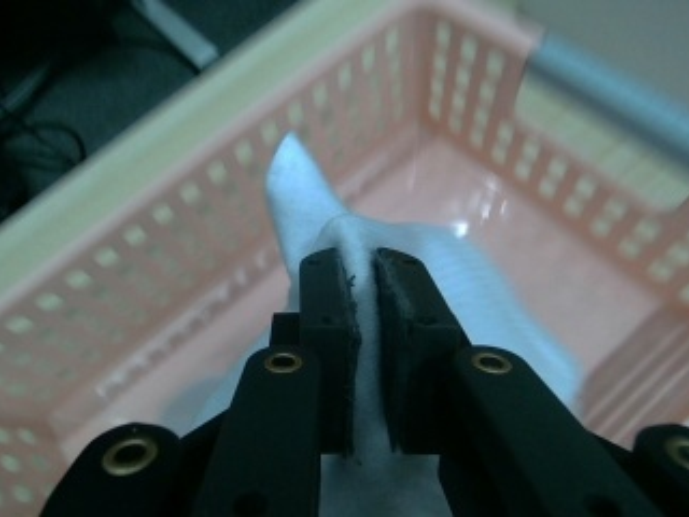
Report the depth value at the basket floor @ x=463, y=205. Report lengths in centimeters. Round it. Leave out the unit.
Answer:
26
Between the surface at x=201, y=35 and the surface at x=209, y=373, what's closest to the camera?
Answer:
surface at x=209, y=373
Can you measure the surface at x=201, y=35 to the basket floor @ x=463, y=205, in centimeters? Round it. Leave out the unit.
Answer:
133
